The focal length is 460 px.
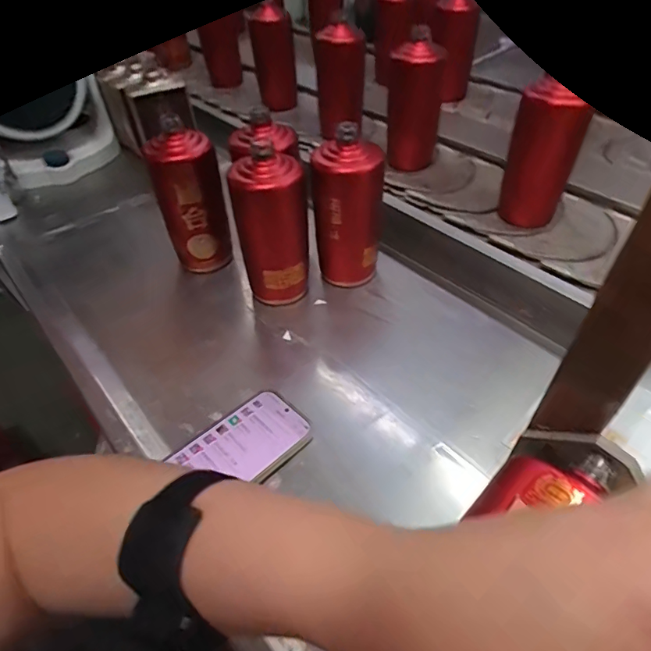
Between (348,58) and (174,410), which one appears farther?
(348,58)

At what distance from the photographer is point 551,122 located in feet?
1.789

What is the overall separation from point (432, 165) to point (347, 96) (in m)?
0.202

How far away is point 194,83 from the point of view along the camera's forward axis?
951mm

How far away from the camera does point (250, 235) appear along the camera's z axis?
535mm

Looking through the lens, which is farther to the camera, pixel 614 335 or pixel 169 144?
pixel 169 144

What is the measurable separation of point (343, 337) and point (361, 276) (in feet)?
0.276

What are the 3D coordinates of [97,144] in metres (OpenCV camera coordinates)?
(-0.428, -0.338, 0.864)

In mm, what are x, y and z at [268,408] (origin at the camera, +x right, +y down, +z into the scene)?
(-57, 82, 457)

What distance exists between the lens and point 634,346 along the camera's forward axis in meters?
0.249

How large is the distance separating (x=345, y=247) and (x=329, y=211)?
0.050 meters

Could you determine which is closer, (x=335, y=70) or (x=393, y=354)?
(x=393, y=354)

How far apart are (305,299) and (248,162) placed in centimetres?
18.2

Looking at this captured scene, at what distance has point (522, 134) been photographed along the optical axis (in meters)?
0.574

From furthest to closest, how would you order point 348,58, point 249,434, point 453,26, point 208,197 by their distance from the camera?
point 453,26
point 348,58
point 208,197
point 249,434

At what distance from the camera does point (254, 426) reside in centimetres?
44.5

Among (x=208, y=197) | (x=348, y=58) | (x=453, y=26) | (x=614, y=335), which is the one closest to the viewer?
(x=614, y=335)

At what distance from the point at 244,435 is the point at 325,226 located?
0.867 ft

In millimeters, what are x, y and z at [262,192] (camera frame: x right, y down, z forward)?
(-66, -141, 488)

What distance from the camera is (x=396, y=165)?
2.485ft

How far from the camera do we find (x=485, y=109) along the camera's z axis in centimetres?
94.0

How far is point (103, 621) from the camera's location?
219 mm

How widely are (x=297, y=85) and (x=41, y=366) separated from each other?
37.04 inches
